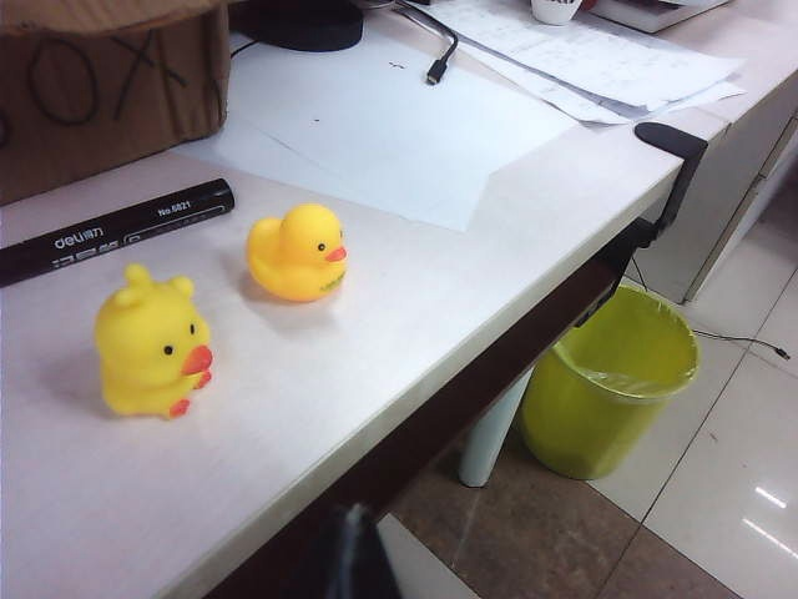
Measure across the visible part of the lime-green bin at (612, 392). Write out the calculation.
Actual span ≈ 34.5 cm
Opposite edges: (539, 459), (671, 305)
Span in pixels = √((671 − 539)² + (459 − 305)²) = 203 px
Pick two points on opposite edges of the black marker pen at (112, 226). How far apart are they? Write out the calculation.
Actual span ≈ 1.7 cm
Opposite edges: (108, 214), (119, 247)
Span in pixels = √((119 − 108)² + (247 − 214)²) = 35 px
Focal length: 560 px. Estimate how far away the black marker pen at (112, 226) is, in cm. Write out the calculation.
Depth = focal length × actual span ÷ span in pixels = 560 × 1.7 ÷ 35 = 27.2 cm
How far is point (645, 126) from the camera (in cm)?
44.7
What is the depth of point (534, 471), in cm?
100.1
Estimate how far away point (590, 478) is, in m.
0.994
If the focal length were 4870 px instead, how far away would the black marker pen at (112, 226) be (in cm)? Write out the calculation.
Depth = focal length × actual span ÷ span in pixels = 4870 × 1.7 ÷ 35 = 236.5 cm
